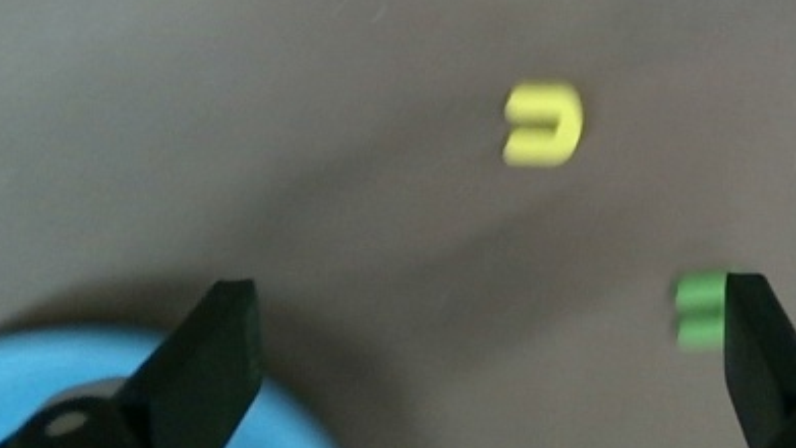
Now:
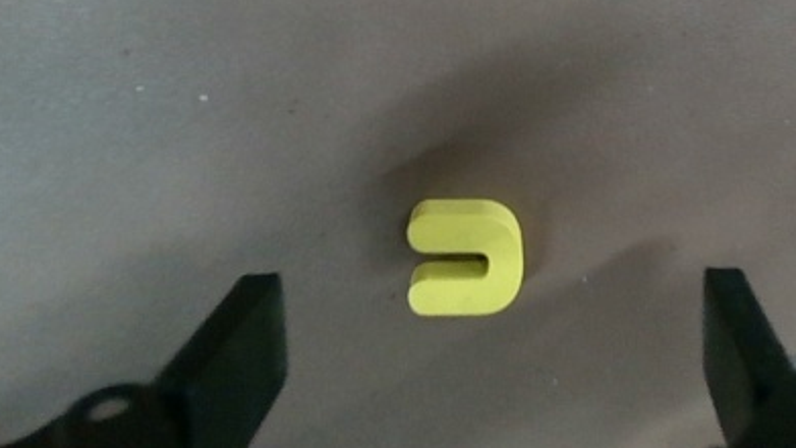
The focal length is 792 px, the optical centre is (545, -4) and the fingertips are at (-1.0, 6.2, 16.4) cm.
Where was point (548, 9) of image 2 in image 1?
out of view
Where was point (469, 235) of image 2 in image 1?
[546, 112]
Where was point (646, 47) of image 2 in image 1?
out of view
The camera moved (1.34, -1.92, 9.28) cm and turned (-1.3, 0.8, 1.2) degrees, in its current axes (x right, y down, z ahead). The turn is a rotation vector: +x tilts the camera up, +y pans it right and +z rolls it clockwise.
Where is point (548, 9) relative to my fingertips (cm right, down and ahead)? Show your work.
In image 1: out of view, so can't triangulate
Depth by eye ≈ 16.5 cm
Right of the camera = (x - centre x) · depth / focal length = (548 - 545) · 16.5 / 792 = 0.1 cm
Down from the camera = (y - centre y) · depth / focal length = (9 - (-4)) · 16.5 / 792 = 0.3 cm
Offset = (right, down, depth) - fingertips = (0.1, 0.3, 16.5) - (-1.0, 6.2, 16.4) = (1.1, -5.9, 0.1) cm
Between the fingers? no
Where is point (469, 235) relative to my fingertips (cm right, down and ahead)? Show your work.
In image 1: (546, 112)
Lens distortion: small
Without the rotation = (546, 112) rotated by (1.3, -0.8, -1.2) degrees = (537, 94)
Parallax in y = 94 - 235 = -141 px
Pixels from centre = 94 - (-4) = 98 px
Depth = (focal length · move down - pixels from centre · move ahead) / parallax = (792 · (-1.92) - 98 · 9.28) / (-141) = (-1520.64 - 909.44) / (-141) = -2430.08 / (-141) = 17.2 cm
Right of the camera = (x - centre x) · depth / focal length = (469 - 545) · 17.2 / 792 = -1.7 cm
Down from the camera = (y - centre y) · depth / focal length = (235 - (-4)) · 17.2 / 792 = 5.2 cm
Offset = (right, down, depth) - fingertips = (-1.7, 5.2, 17.2) - (-1.0, 6.2, 16.4) = (-0.7, -1.0, 0.8) cm
Between the fingers? maybe
